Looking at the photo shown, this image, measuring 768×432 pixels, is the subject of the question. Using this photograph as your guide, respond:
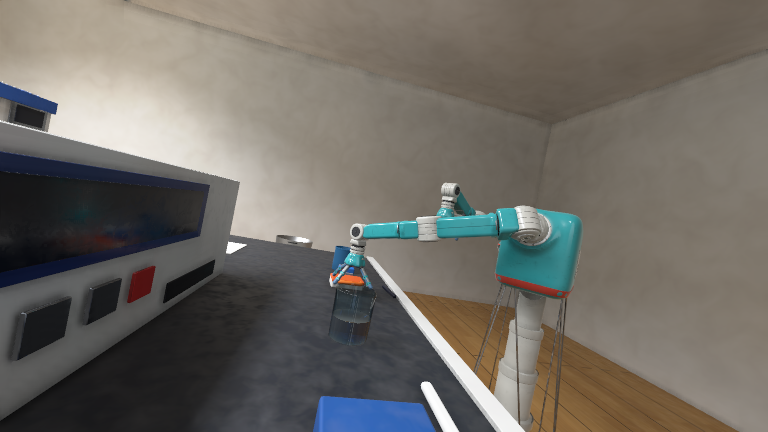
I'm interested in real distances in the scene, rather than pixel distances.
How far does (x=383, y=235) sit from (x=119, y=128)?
5.013 meters

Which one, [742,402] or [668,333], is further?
[668,333]

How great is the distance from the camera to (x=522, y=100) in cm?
483.7

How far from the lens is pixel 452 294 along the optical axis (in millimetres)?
5307

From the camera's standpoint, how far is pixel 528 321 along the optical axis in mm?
1186

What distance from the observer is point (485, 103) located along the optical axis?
521.7 centimetres

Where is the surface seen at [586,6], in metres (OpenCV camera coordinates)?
(1.832, -1.896, 2.762)

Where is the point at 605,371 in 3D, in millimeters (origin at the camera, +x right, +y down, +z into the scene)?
(2394, 1681, 3299)

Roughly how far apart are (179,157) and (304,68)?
2264mm

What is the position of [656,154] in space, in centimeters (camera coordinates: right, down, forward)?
(324.0, -73.1, 363.0)

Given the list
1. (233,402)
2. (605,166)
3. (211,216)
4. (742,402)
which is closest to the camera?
(233,402)

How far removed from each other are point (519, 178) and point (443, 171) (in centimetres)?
144.0

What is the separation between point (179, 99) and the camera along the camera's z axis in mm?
4395

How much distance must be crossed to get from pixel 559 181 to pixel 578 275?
5.253 ft

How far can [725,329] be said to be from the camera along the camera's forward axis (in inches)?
108.02

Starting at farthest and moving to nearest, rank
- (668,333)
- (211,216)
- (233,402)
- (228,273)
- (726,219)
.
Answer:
(668,333) > (726,219) > (228,273) > (211,216) > (233,402)

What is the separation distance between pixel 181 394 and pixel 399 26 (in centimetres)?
402.1

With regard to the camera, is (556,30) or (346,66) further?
(346,66)

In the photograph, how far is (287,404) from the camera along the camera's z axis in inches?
20.10

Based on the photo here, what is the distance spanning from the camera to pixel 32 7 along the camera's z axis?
4028mm

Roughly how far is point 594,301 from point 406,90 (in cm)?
412.1

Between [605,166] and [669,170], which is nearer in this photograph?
[669,170]

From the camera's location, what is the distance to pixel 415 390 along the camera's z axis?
24.79 inches
